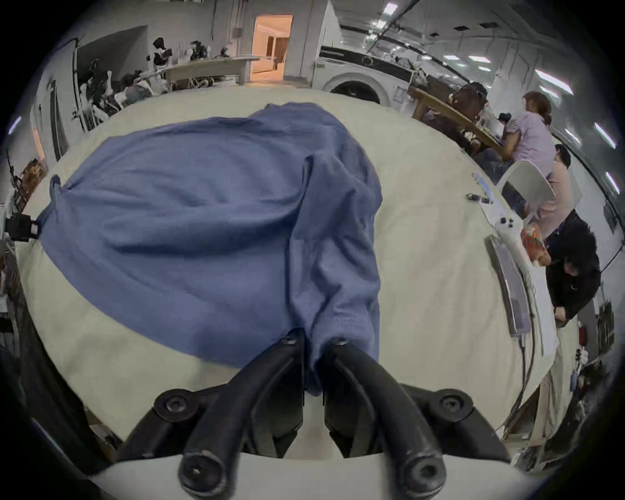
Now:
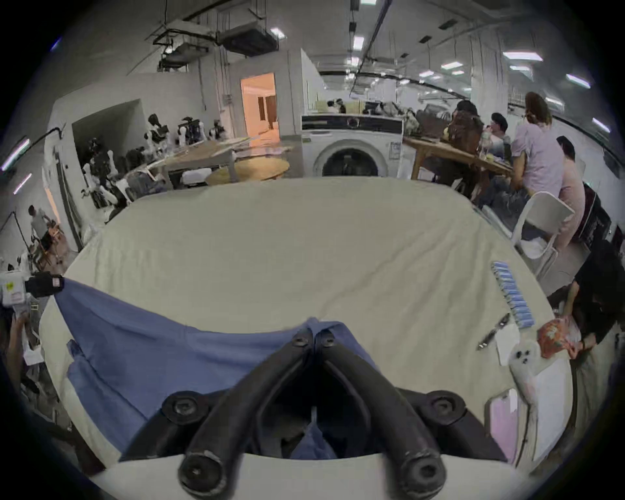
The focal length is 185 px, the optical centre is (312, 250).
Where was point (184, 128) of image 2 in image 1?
[191, 50]
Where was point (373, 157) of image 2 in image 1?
[378, 95]
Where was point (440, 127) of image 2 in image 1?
[447, 93]
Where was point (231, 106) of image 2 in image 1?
[240, 40]
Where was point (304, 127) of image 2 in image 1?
[321, 54]
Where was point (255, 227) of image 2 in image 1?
[271, 98]
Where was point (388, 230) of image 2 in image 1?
[386, 122]
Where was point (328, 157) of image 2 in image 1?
[338, 84]
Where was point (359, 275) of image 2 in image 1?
[362, 126]
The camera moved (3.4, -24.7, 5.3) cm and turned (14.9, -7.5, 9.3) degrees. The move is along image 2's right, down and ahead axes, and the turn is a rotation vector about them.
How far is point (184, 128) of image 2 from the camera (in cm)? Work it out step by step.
Match in image 1: (191, 50)
Lens distortion: too large to triangulate
Depth: about 186.0 cm
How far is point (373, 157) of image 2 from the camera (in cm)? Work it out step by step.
Match in image 1: (378, 95)
Lens distortion: too large to triangulate
Depth: about 95.9 cm
